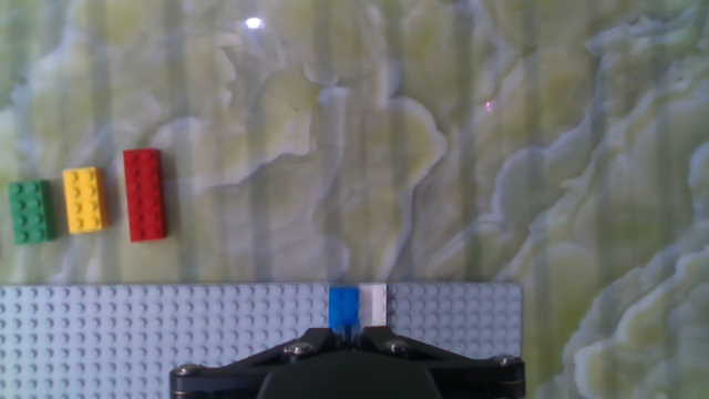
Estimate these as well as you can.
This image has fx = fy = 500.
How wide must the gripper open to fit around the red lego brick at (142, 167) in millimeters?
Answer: Edge to edge, the red lego brick at (142, 167) spans 17 millimeters.
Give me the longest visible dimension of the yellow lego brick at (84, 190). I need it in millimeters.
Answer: The span of the yellow lego brick at (84, 190) along its longest direction is 32 millimeters.
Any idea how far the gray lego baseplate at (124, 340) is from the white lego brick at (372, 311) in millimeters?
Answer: Between the gray lego baseplate at (124, 340) and the white lego brick at (372, 311), the distance is 133 millimeters.
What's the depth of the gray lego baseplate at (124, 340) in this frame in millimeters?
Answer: The distance between the camera and the gray lego baseplate at (124, 340) comes out to 267 millimeters.
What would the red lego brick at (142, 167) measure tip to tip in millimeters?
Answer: Taking its longest dimension, the red lego brick at (142, 167) measures about 47 millimeters.
